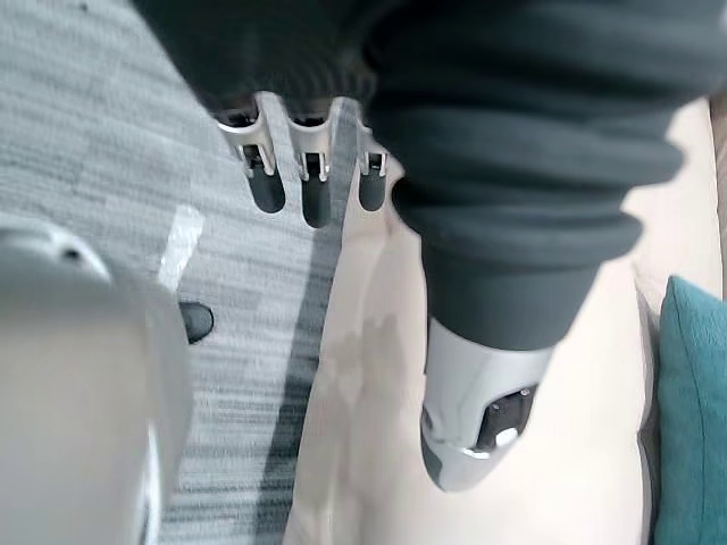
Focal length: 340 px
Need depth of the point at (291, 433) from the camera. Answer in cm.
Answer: 62.6 cm
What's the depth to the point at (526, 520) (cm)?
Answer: 26.1 cm
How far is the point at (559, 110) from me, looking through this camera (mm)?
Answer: 45 mm
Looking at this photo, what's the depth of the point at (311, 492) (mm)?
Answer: 504 mm
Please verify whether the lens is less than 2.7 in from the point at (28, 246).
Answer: no
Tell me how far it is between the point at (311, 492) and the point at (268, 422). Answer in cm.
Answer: 15.4 cm
